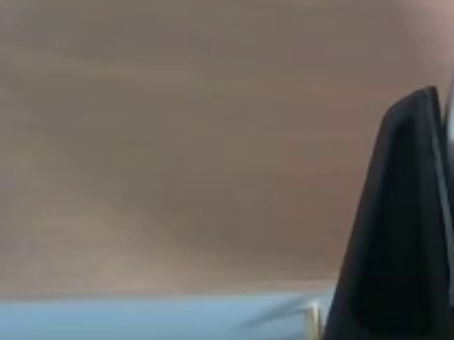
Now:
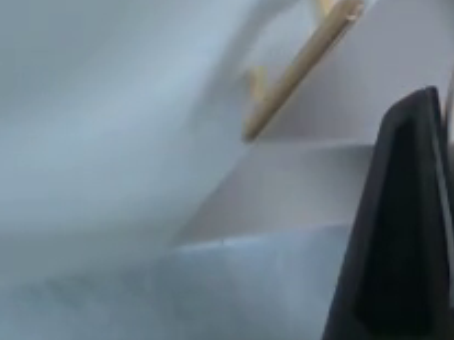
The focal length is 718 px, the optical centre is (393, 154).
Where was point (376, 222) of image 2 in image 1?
on the gripper
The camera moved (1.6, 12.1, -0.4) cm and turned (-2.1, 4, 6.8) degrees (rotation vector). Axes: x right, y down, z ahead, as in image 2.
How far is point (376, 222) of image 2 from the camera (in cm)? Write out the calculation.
Same point in image 1: it moves with the camera, so can't triangulate
Depth ≈ 9.3 cm
